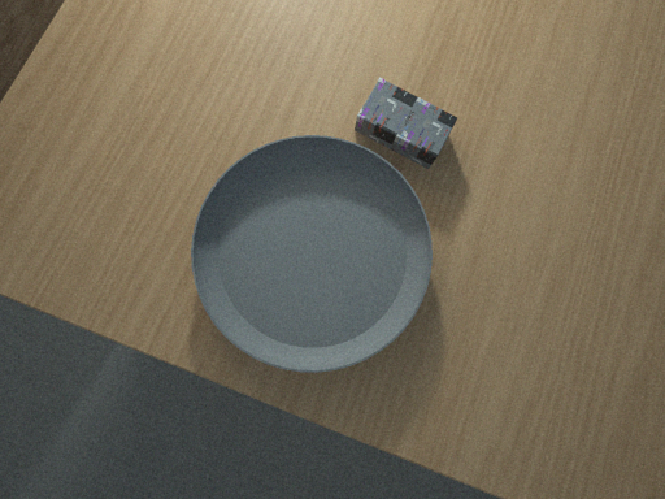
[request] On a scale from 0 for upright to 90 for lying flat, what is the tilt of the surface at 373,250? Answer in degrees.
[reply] 90°
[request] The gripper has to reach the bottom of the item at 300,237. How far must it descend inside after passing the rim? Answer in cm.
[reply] 2.2 cm
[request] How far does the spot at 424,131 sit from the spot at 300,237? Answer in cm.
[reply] 16.4 cm
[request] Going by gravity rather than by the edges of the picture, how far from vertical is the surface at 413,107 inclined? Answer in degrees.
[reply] 90°
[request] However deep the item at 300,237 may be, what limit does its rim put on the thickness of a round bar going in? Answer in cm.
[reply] 22.3 cm
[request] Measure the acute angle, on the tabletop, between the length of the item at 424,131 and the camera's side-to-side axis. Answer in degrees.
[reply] 29°
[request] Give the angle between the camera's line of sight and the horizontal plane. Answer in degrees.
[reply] 79°
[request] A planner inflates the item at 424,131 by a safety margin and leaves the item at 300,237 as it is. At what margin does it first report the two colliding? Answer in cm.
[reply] 2.5 cm
